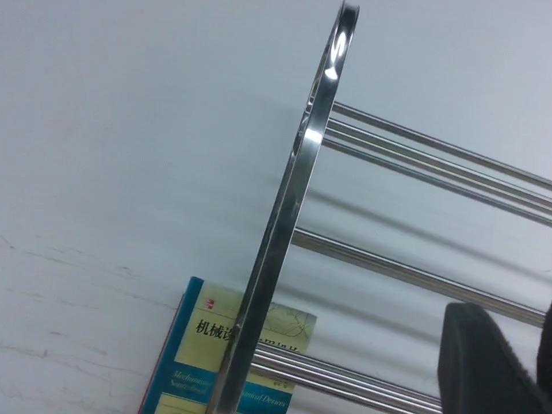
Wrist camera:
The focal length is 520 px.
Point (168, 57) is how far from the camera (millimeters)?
about 550 mm
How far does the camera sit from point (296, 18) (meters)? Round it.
about 0.57 m
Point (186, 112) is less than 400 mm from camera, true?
no
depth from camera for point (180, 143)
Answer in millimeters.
about 528 mm
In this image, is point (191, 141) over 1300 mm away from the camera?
no
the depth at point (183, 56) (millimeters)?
about 552 mm
